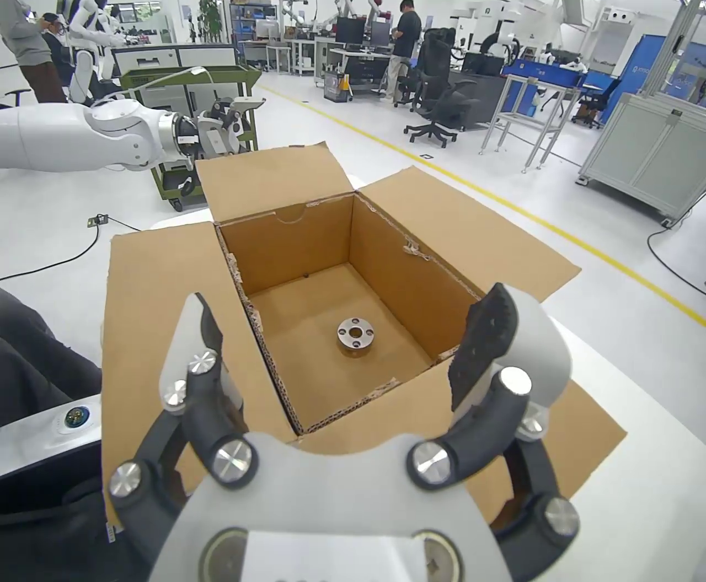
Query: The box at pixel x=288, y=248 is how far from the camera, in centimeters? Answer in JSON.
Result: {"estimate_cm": 44.8}
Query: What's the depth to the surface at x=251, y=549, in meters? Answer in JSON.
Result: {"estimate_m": 0.042}
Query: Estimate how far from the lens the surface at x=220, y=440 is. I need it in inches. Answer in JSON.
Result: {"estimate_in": 2.4}
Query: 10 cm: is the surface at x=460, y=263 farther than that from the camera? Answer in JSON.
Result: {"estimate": true}
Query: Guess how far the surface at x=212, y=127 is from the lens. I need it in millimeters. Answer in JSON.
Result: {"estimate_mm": 411}
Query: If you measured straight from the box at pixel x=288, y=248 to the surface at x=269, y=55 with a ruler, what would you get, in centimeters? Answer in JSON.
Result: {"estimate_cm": 604.8}
